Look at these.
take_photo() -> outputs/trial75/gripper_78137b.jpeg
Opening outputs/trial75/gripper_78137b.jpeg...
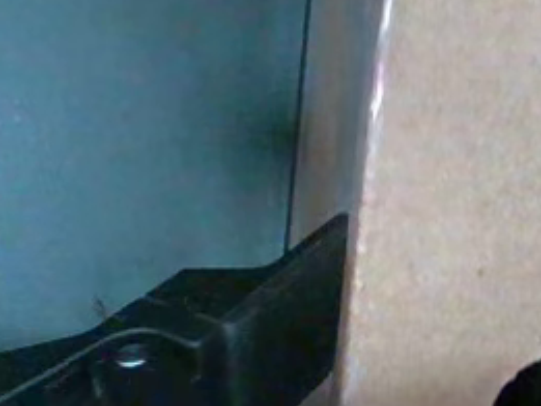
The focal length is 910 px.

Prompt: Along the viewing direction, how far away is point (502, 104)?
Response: 109 mm

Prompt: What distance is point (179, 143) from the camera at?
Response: 293 mm

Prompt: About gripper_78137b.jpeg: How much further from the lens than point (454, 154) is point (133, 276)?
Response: 190 mm

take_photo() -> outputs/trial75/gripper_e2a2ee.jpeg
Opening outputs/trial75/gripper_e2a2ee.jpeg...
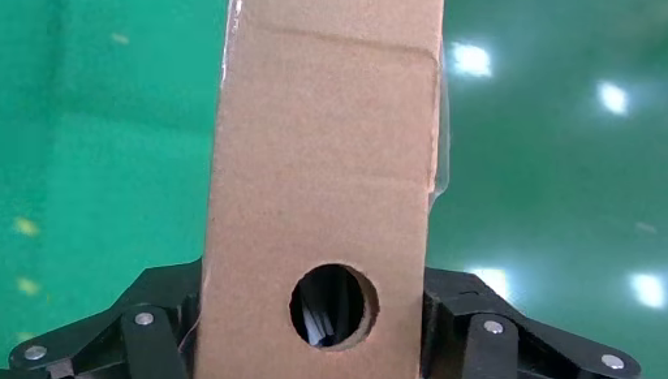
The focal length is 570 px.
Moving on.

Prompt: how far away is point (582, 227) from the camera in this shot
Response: 852 mm

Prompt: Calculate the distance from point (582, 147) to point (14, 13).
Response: 779 mm

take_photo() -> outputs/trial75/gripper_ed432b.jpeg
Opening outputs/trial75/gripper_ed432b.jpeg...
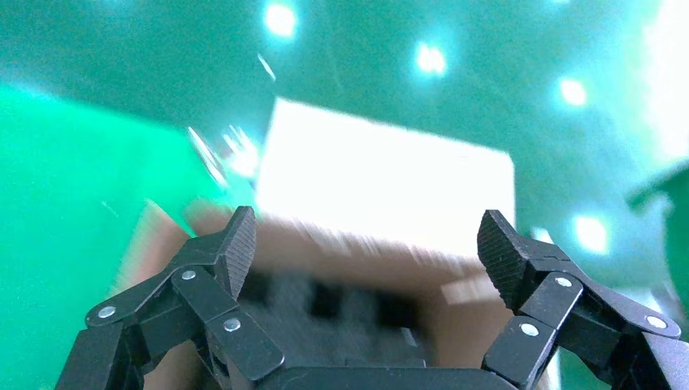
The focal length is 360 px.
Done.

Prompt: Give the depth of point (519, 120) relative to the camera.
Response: 582 mm

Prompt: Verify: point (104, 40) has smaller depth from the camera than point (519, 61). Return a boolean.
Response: true

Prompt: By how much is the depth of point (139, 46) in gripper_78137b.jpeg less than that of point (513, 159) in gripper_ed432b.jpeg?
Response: 275 mm

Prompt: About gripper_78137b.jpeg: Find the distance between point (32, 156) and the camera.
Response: 289 mm

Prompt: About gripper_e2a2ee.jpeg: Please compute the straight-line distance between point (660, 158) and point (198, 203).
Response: 747 mm

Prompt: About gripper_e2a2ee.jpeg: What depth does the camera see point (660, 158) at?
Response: 957 mm

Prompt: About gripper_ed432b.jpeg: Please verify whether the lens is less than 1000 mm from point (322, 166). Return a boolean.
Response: true

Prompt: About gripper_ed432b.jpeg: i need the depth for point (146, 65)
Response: 517 mm

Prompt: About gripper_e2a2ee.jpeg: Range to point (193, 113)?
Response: 636 mm

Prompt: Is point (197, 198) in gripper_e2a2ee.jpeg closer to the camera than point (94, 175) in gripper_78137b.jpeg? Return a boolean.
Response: false

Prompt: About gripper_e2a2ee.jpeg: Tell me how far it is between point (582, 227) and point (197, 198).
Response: 559 mm

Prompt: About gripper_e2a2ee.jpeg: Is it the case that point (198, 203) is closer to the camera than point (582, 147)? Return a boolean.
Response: true

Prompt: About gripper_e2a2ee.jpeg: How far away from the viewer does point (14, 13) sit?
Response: 573 mm

